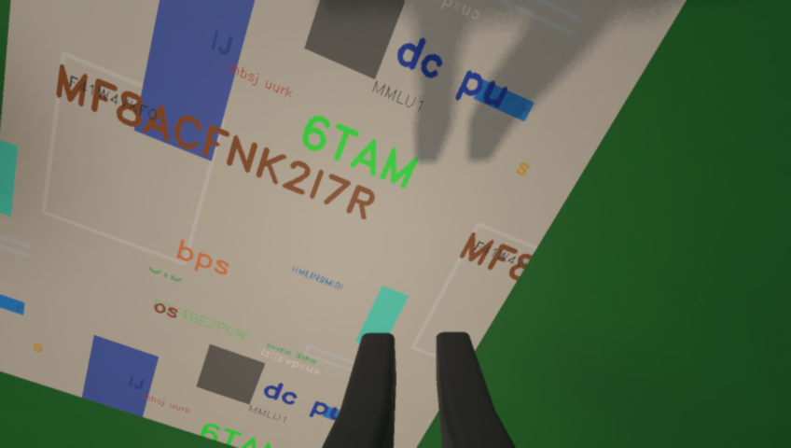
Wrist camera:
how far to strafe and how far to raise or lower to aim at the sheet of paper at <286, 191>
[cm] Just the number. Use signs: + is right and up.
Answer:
-5.0, 1.7
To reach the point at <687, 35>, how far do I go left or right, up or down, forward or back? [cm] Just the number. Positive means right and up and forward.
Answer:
9.2, 7.4, 7.8
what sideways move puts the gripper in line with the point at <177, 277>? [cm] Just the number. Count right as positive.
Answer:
-10.1
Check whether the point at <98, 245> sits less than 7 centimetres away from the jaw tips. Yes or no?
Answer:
no
